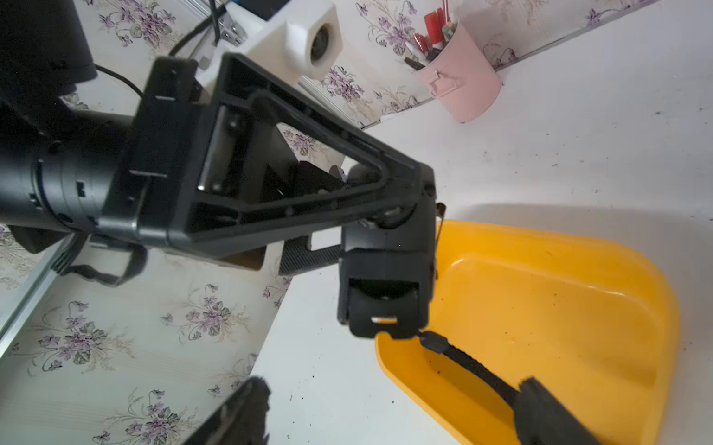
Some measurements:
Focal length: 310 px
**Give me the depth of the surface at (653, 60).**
~29 cm

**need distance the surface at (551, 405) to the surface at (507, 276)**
~27 cm

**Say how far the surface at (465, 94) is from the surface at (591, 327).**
~34 cm

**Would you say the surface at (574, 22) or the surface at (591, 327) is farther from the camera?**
The surface at (574, 22)

